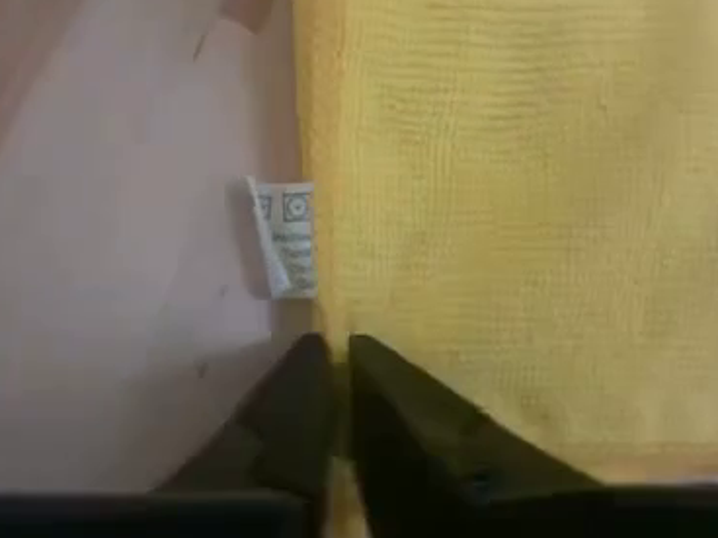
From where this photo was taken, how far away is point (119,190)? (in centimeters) About 8.8 centimeters from the camera.
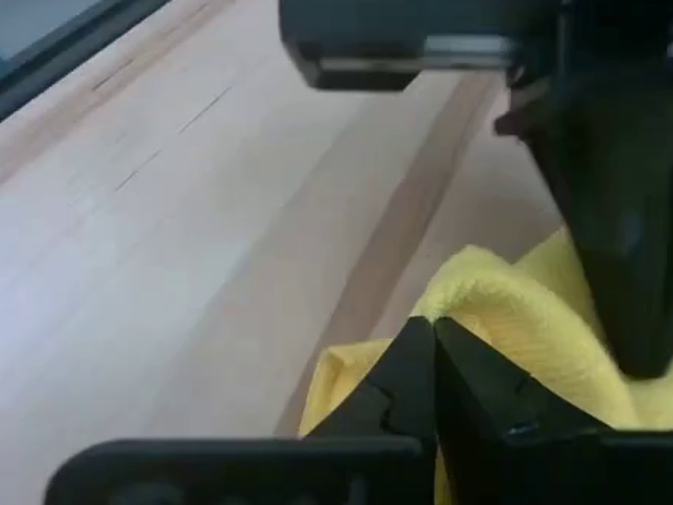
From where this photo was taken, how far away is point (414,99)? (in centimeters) About 19.0 centimeters from the camera.
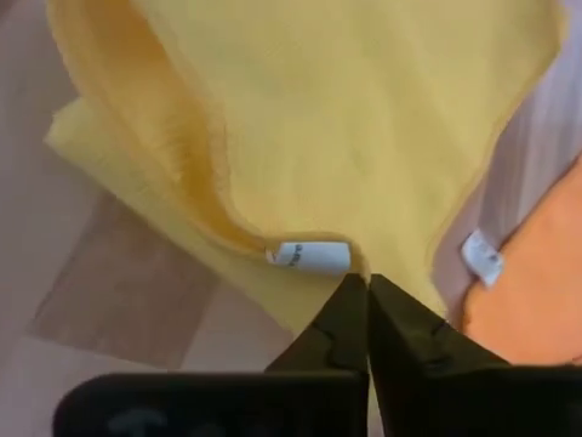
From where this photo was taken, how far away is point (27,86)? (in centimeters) About 12.3 centimeters from the camera.
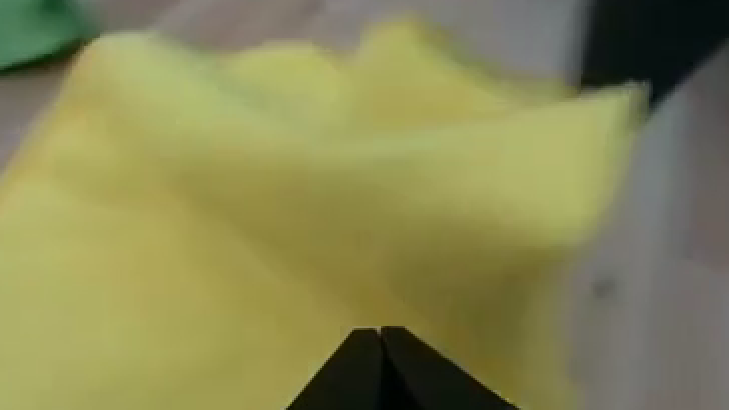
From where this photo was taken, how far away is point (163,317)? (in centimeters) About 13.5 centimeters from the camera.
